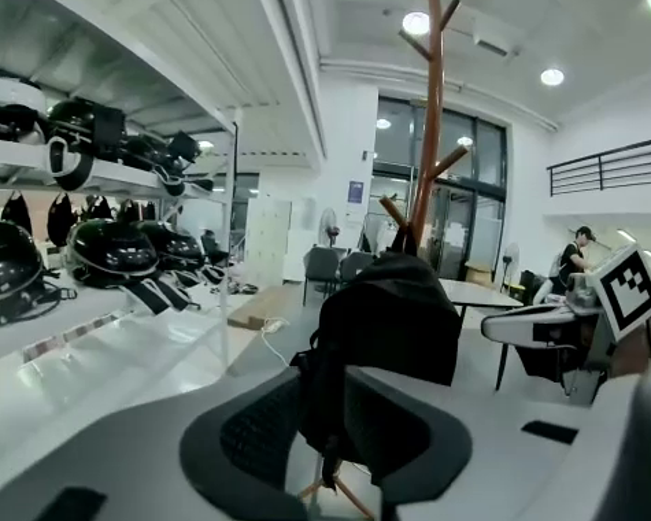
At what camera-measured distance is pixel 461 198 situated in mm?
4232

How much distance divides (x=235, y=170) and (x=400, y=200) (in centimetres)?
395.7

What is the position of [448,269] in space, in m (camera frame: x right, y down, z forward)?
(2.876, 0.201, 4.438)

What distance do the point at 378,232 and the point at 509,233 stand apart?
322.3 cm

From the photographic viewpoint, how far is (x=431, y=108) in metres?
0.360

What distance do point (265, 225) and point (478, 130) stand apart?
5619mm

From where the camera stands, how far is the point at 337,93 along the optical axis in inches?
154.80

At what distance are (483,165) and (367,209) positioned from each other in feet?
10.404

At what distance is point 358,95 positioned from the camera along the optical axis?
3902 millimetres

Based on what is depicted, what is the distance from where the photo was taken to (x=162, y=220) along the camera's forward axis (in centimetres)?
122.0

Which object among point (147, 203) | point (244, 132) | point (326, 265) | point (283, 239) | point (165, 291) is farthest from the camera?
point (283, 239)

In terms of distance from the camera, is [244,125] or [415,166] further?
[415,166]

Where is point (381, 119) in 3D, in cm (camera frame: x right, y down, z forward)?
(131.7, -324.8, 418.8)

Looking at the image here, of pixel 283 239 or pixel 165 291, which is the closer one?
pixel 165 291

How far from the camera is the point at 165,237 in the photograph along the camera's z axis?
2.891 ft

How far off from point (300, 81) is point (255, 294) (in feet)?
10.534

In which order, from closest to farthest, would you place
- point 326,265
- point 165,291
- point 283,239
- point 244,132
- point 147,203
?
point 165,291 → point 147,203 → point 326,265 → point 244,132 → point 283,239

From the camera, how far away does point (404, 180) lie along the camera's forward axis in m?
4.295

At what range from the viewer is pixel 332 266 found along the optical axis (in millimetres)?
2642

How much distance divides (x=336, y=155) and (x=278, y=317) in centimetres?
349.4

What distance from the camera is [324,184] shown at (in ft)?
13.885

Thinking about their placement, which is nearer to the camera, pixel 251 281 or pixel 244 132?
pixel 244 132

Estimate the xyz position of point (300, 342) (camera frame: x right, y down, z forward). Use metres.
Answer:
(-0.227, 0.762, 1.837)
